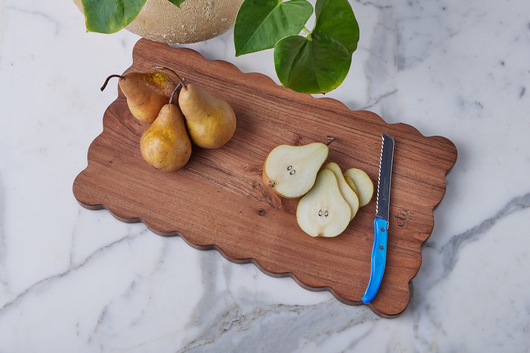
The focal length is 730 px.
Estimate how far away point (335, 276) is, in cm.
94.4
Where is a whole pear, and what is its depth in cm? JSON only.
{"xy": [166, 140], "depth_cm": 90.8}
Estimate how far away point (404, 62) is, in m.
1.07
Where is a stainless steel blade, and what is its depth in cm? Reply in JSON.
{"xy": [384, 178], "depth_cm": 97.1}
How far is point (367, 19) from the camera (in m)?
1.08
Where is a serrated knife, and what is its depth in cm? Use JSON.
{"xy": [381, 219], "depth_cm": 95.3}
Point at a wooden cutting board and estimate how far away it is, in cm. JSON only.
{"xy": [243, 195], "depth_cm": 96.6}
